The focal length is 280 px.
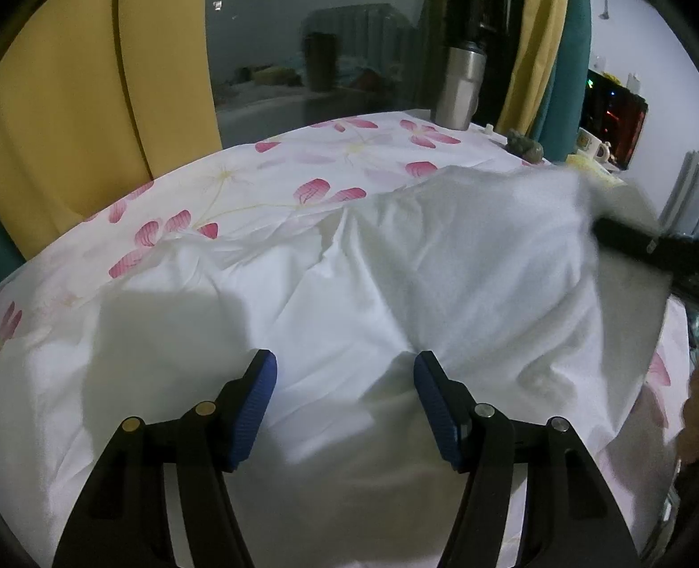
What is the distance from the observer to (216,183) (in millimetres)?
240

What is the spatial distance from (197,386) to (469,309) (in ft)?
0.459

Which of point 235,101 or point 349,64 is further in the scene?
point 349,64

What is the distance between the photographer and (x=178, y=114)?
0.213 metres

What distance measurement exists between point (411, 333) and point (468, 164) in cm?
24.8

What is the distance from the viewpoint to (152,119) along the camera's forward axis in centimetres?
19.6

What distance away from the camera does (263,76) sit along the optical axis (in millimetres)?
428

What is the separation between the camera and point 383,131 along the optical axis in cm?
33.8

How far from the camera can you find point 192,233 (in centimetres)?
18.7

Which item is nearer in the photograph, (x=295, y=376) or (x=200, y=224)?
(x=295, y=376)

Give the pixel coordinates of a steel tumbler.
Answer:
(461,86)

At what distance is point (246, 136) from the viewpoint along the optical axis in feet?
1.457

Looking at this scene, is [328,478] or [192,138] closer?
[328,478]

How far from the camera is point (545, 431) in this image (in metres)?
0.061

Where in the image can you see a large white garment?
(394, 278)

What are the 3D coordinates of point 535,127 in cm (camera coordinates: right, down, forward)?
(57.5, -48.1, 60.4)

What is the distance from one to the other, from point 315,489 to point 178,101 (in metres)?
0.341

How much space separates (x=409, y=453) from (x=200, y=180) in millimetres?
294

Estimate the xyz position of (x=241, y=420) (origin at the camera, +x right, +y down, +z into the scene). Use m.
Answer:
(-0.033, 0.041, 0.072)
